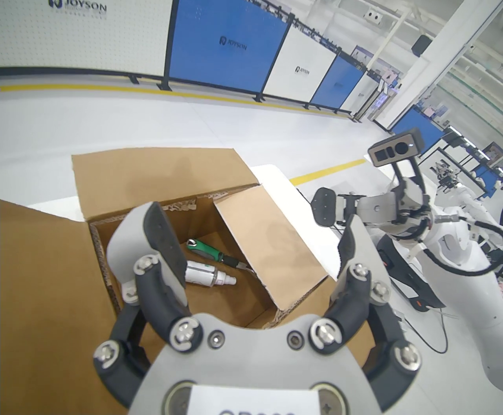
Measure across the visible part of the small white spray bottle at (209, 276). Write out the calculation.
Real size ≈ 4.0 cm
Opposite edges: (208, 286), (212, 266)
Size in pixels = √((212 − 208)² + (286 − 266)²) = 20 px
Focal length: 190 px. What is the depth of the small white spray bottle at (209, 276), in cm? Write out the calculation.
Depth = focal length × real size ÷ size in pixels = 190 × 4.0 ÷ 20 = 38.0 cm
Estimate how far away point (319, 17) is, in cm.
477.1
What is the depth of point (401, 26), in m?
4.452
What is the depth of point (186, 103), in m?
2.092
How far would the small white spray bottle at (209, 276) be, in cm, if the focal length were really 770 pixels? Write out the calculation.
Depth = focal length × real size ÷ size in pixels = 770 × 4.0 ÷ 20 = 154.0 cm
